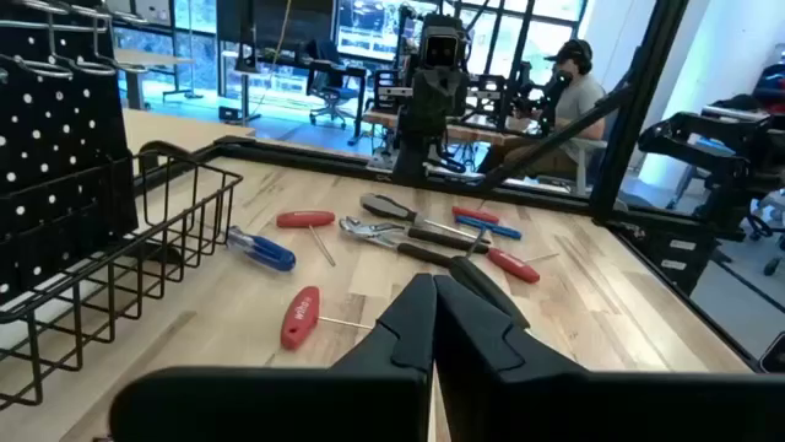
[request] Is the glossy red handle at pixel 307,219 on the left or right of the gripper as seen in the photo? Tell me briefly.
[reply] The glossy red handle at pixel 307,219? left.
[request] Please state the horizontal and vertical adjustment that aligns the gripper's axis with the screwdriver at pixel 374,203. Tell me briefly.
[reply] You'd move 0.040 m left and 0.097 m down.
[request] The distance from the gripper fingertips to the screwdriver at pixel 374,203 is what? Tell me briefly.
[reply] I'd put it at 0.418 m.
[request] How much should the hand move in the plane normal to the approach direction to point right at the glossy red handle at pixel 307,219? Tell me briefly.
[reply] Move 0.113 m left and 0.093 m down.
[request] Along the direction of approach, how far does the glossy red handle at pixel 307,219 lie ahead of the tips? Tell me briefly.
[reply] 0.329 m.
